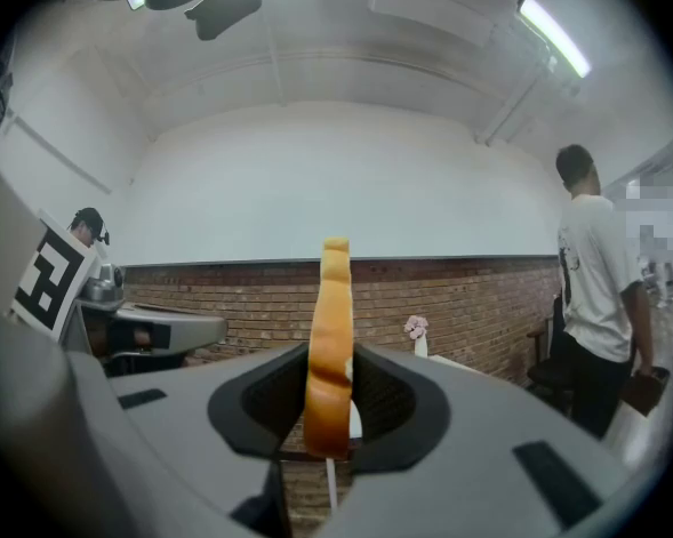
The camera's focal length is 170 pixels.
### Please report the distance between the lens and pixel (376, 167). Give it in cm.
Around 112.4 cm.

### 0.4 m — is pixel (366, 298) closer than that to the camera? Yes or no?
No.

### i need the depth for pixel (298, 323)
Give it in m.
Around 1.028 m.

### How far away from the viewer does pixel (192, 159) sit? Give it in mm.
Around 1062 mm.

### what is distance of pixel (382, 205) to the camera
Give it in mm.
Around 1063 mm.

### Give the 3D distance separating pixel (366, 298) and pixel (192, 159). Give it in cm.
Around 181.0 cm.

